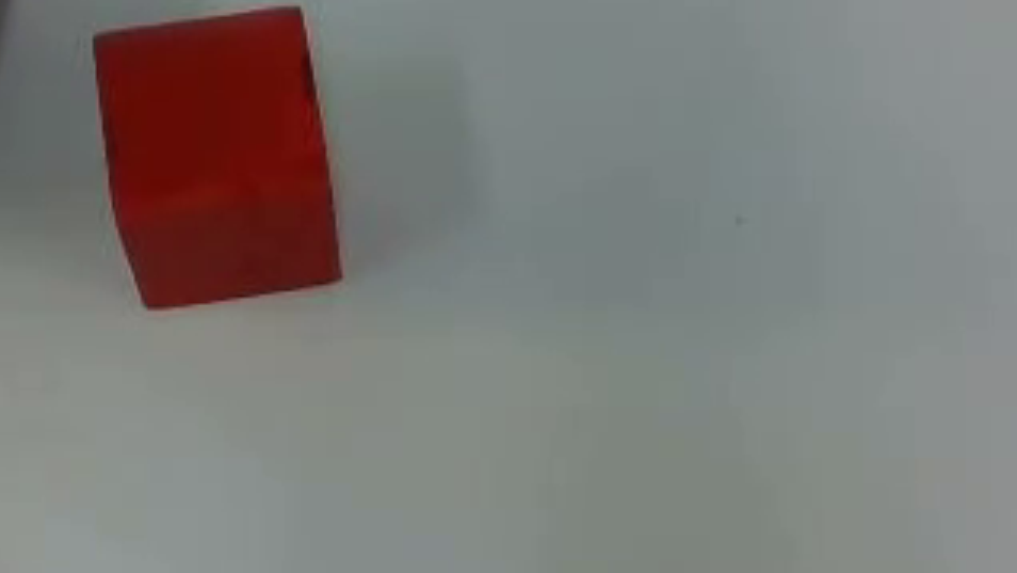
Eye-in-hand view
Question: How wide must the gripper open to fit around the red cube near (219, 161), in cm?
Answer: 4.9 centimeters.

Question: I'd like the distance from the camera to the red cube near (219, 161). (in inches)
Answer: 17.2 inches.

